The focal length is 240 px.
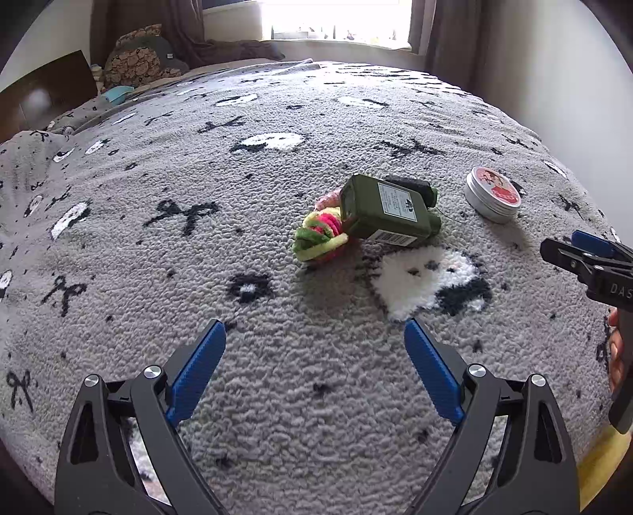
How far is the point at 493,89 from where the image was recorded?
1.040 meters

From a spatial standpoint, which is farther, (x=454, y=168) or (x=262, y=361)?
(x=454, y=168)

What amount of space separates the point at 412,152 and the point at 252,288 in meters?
0.255

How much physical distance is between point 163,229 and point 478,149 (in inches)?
17.77

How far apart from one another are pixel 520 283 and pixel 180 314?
0.873ft

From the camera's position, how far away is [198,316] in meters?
0.137

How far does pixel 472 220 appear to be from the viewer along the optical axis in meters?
0.200

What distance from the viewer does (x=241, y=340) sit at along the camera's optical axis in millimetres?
129

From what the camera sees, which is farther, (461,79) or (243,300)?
(461,79)

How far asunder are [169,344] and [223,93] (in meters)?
0.582

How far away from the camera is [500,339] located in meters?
0.127

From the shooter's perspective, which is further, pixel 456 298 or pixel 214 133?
pixel 214 133

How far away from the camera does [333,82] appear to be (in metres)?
0.505

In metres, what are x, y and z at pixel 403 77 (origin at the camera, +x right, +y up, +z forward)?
(0.350, 0.726, 0.757)

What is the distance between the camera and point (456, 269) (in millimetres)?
165

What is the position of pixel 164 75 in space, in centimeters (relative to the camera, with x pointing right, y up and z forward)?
(-85.6, 100.7, 87.9)

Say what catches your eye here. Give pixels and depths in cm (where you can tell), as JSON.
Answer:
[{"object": "grey fleece blanket", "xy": [276, 396], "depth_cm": 11.0}, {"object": "pale wall", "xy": [554, 79]}]

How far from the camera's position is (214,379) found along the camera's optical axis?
11.4 cm
